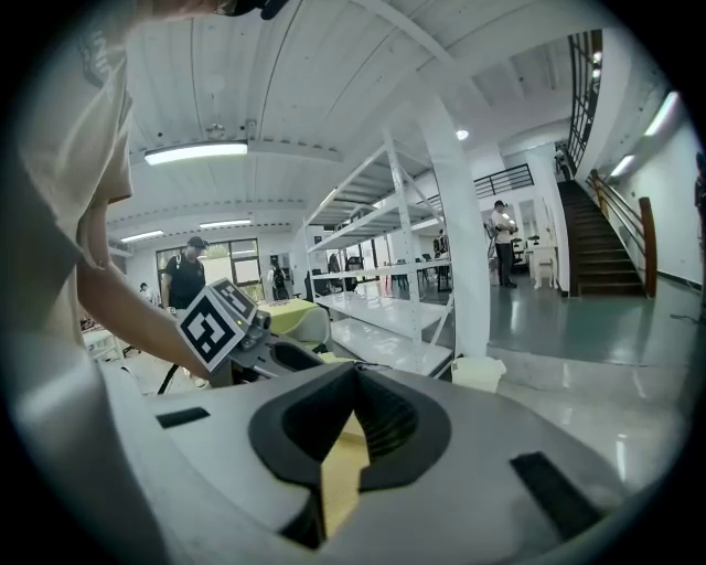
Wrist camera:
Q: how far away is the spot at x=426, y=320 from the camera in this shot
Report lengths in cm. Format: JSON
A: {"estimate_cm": 118.2}
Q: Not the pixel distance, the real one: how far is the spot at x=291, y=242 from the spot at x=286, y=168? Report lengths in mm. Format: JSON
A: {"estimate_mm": 3047}
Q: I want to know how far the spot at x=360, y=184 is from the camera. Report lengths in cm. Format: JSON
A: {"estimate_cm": 149.1}
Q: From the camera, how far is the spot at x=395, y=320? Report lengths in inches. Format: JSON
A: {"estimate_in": 50.7}
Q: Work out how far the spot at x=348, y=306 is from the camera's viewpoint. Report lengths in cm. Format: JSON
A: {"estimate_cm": 197.0}
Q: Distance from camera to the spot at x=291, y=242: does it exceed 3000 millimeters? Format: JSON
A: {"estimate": true}
